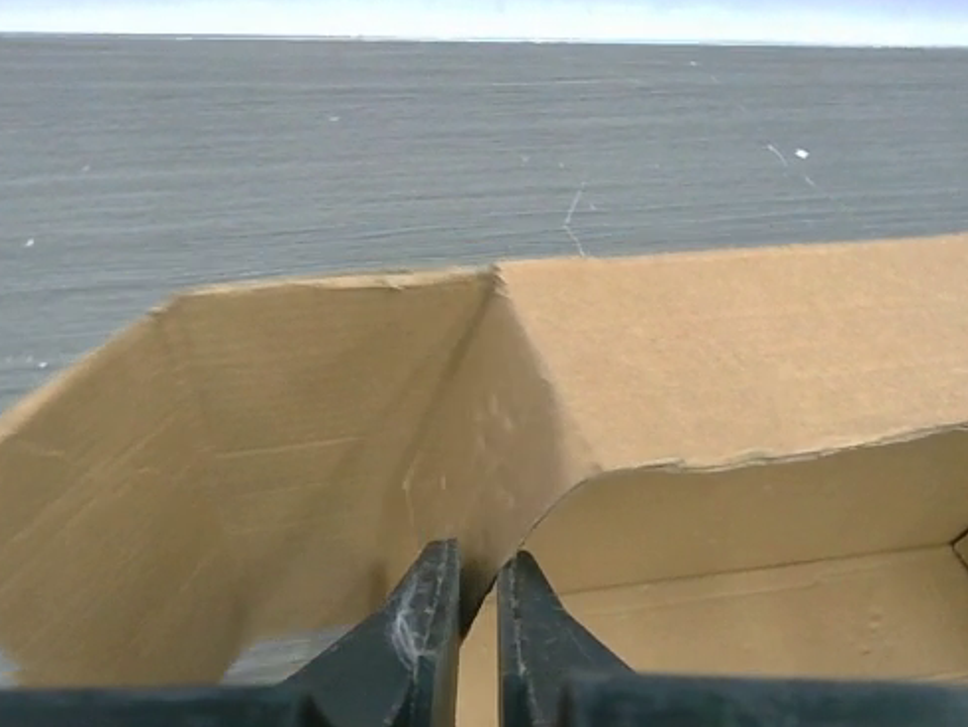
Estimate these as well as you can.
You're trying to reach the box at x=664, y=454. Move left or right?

Right

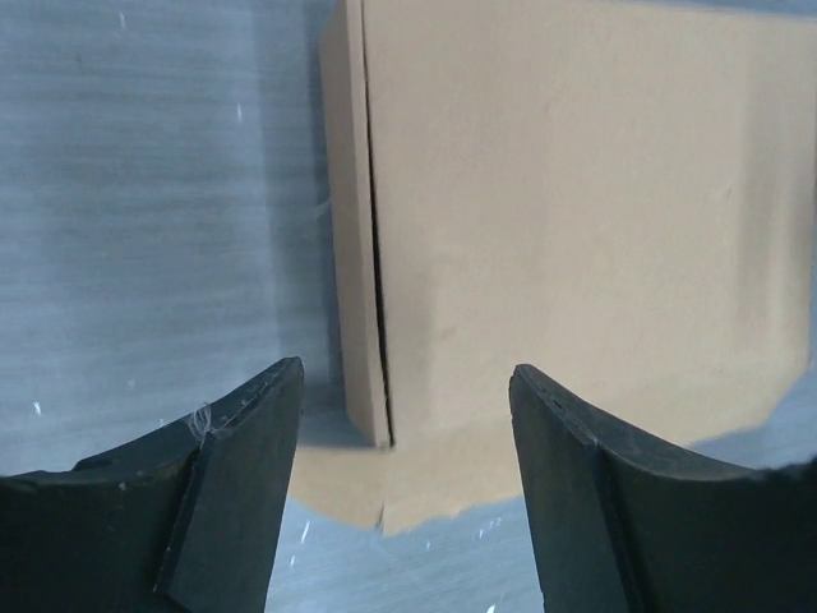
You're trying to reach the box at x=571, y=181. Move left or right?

Right

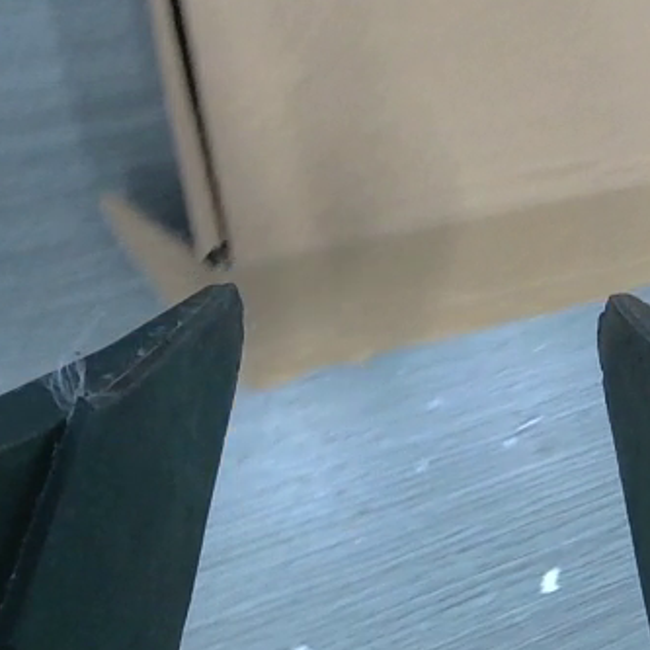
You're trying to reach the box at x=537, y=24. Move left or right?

Right

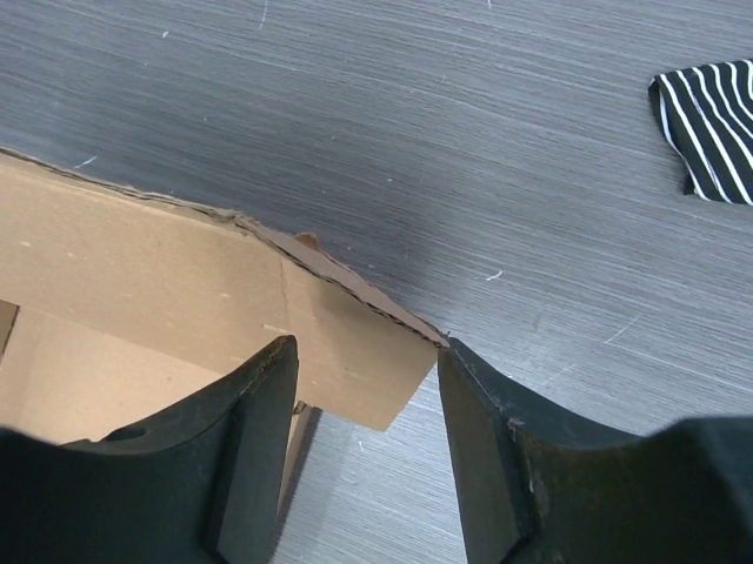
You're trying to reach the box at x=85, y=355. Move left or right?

Left

